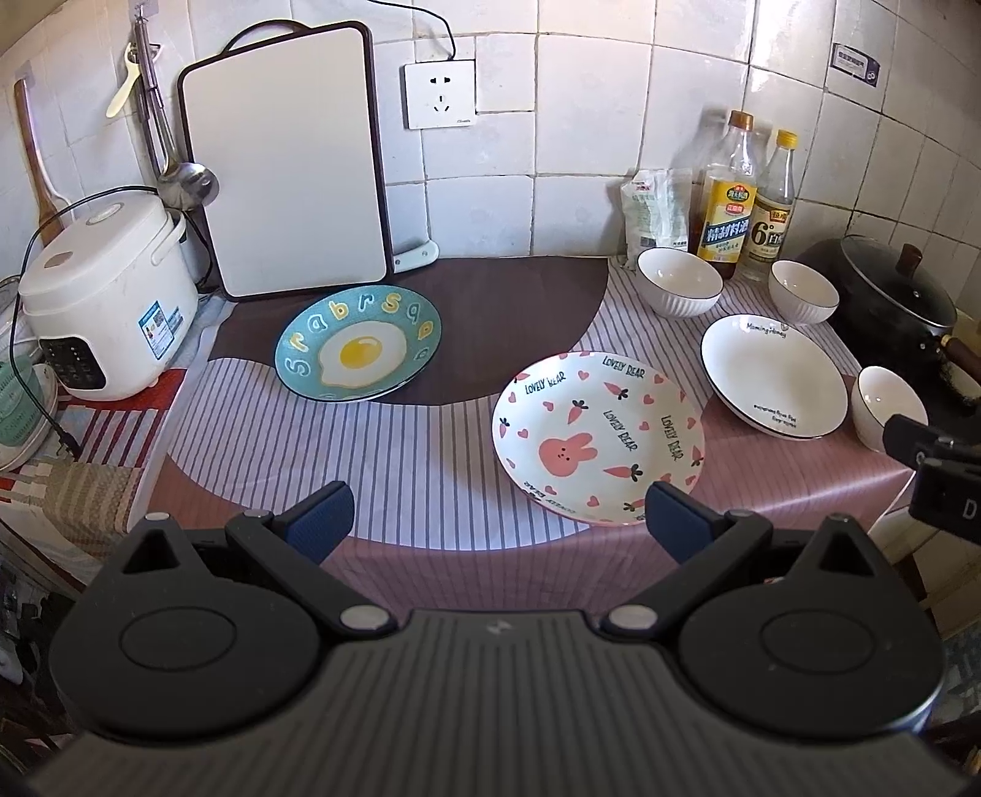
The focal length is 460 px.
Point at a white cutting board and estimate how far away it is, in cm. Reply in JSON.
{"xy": [281, 114], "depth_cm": 45.7}
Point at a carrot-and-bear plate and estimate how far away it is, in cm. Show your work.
Location: (587, 427)
Endpoints: (492, 425), (704, 451)
Apparent size = sqrt((704 - 492)^2 + (451 - 425)^2) = 214 px
True size: about 19.8 cm
Distance = focal length * true size / apparent size = 460 * 19.8 / 214 = 42.6 cm
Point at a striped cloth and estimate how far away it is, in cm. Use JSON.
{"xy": [423, 474], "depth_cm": 41.5}
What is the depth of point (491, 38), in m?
0.442
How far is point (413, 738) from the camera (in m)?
0.039
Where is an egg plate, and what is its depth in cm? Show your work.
Location: (362, 341)
Endpoints: (278, 375), (438, 313)
Apparent size = sqrt((438 - 278)^2 + (375 - 313)^2) = 172 px
True size: about 19.7 cm
Distance = focal length * true size / apparent size = 460 * 19.7 / 172 = 52.7 cm
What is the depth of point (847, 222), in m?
0.627
